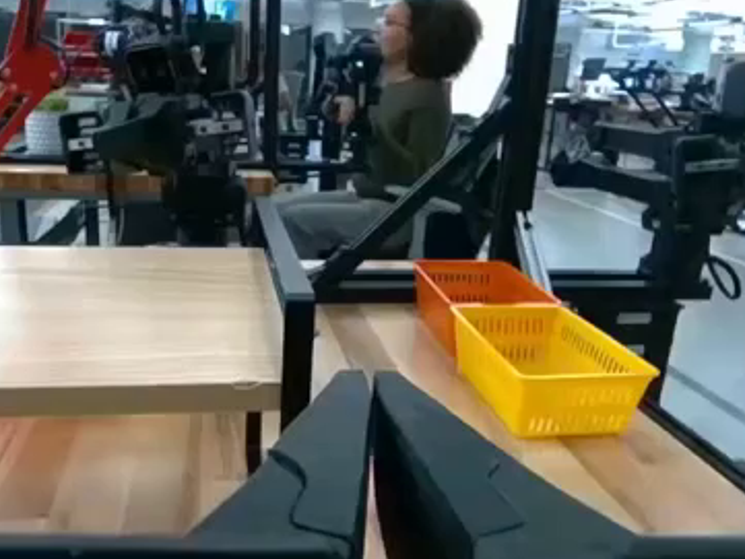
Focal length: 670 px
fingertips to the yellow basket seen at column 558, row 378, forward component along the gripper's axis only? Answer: 0.336 metres from the fingertips.
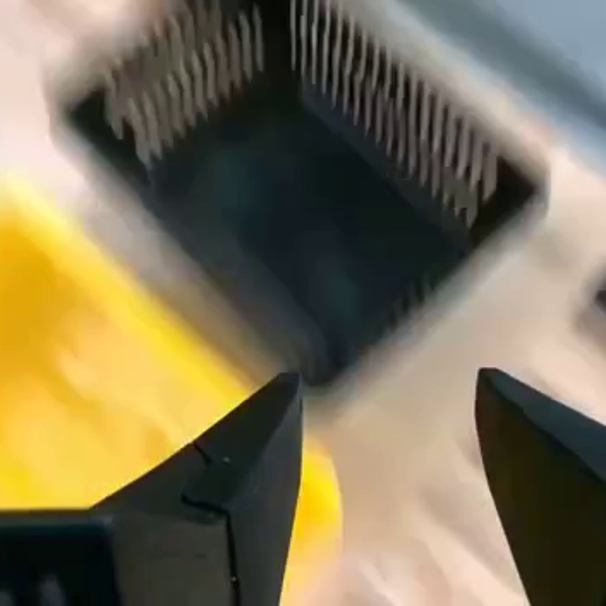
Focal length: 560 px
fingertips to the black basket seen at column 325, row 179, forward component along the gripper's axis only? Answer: 0.315 metres from the fingertips.
